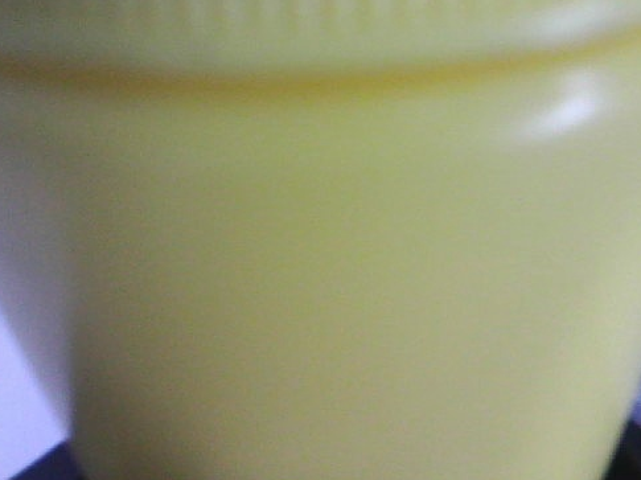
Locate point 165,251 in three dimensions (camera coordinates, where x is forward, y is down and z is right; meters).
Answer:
(0.055, 0.001, -0.013)

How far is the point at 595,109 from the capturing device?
0.269 ft

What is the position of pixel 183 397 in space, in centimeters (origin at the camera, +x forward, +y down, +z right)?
(5.3, 1.3, -1.1)

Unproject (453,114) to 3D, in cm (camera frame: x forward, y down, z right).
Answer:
(6.4, -1.2, 1.3)

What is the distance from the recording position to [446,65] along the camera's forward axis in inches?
2.66

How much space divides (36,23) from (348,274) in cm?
4.2

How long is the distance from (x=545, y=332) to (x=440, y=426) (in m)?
0.019

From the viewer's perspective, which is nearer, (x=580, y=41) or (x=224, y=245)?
(x=224, y=245)

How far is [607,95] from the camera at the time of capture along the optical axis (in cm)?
8.6

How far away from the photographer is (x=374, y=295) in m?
0.053

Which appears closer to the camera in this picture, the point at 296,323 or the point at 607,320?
the point at 296,323

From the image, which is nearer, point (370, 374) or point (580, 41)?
point (370, 374)

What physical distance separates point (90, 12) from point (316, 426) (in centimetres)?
4.4

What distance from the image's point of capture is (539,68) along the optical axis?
7.7cm

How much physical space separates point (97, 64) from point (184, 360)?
3.0 centimetres

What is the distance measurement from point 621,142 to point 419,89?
40mm

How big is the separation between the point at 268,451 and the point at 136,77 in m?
0.036

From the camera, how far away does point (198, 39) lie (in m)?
0.061

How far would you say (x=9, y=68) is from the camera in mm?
71

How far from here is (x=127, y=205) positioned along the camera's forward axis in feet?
0.187

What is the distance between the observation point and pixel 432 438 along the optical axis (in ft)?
0.243
